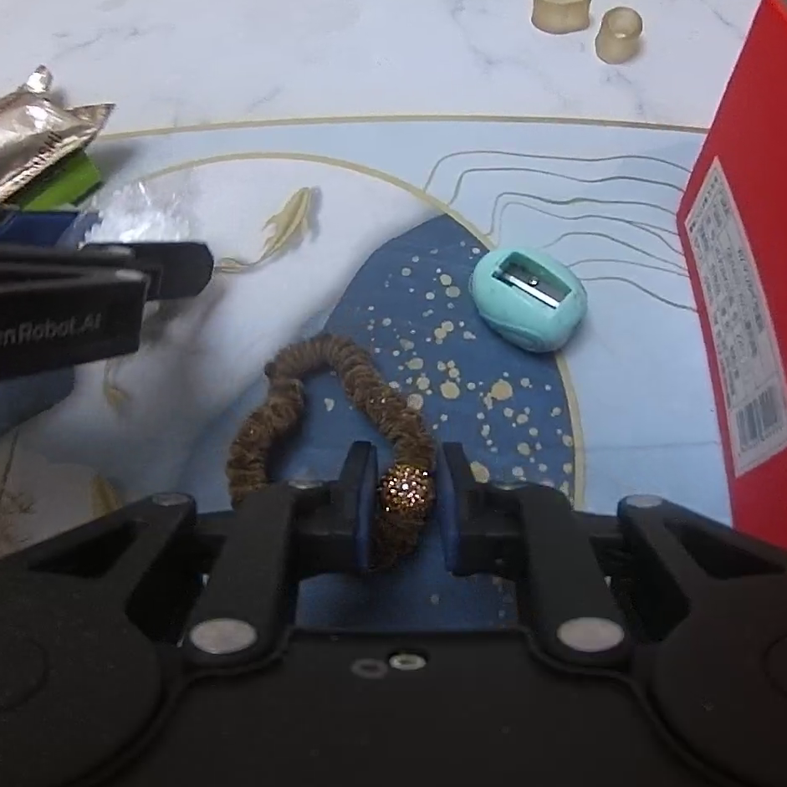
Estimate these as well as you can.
How far back from the lens is the small gold glittery ball? Roughly is fine. Use a full sentence.

By my estimate, the small gold glittery ball is 139 mm from the camera.

Measure the width of the teal sharpener from the image. Roughly is fine. Use a full sentence.

In reality, the teal sharpener is 38 mm wide.

Tell me how far it is between the small gold glittery ball at pixel 396,498 and the teal sharpener at pixel 527,293. Roughly is fine. Use a full sentence.

The segment joining the small gold glittery ball at pixel 396,498 and the teal sharpener at pixel 527,293 has a length of 86 mm.

